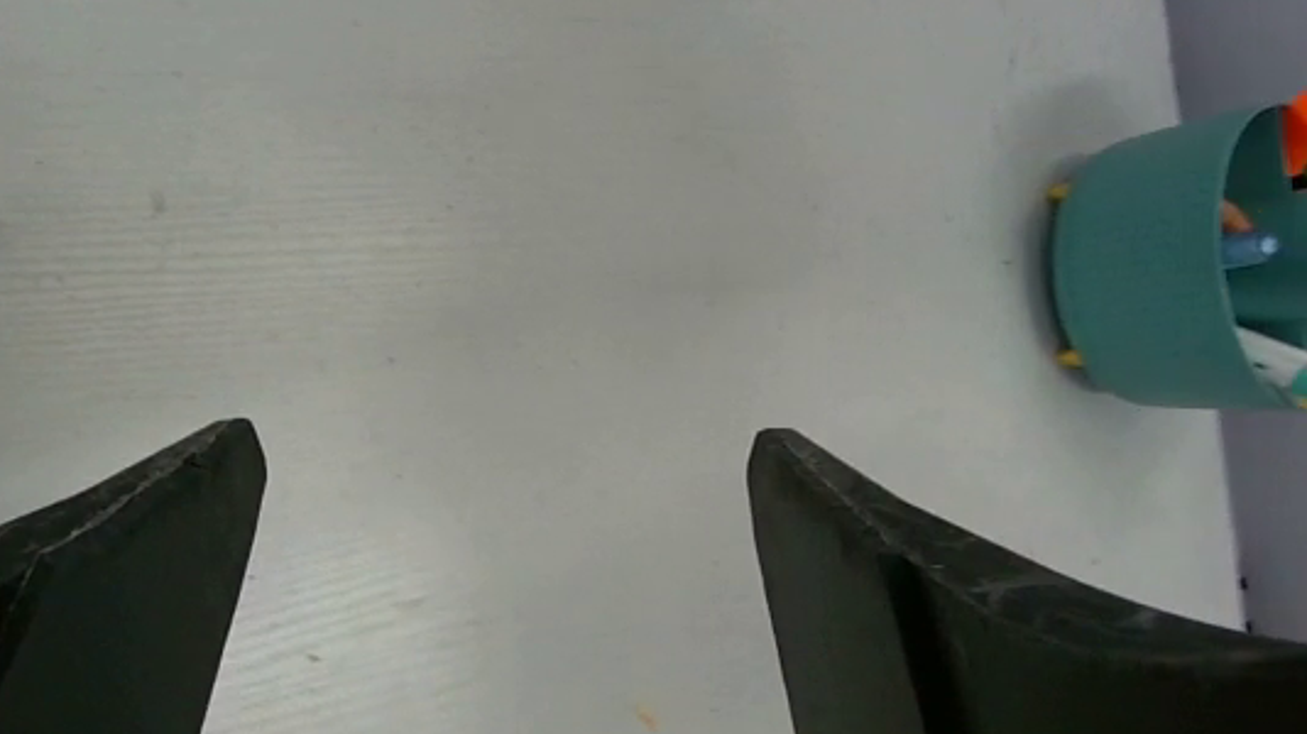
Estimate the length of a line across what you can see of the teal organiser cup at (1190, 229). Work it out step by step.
Real span ~ 14.0 cm
Edges: (1190, 121), (1190, 407)
Apparent span = 407 - 121 = 286 px
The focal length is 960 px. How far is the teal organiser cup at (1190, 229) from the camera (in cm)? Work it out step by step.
Distance = focal length * real span / apparent span = 960 * 14.0 / 286 = 47.0 cm
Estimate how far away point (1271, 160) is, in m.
0.461
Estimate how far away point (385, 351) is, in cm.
32.6
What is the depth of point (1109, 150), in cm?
49.9
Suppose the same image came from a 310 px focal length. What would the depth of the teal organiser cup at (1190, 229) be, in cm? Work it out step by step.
Distance = focal length * real span / apparent span = 310 * 14.0 / 286 = 15.2 cm
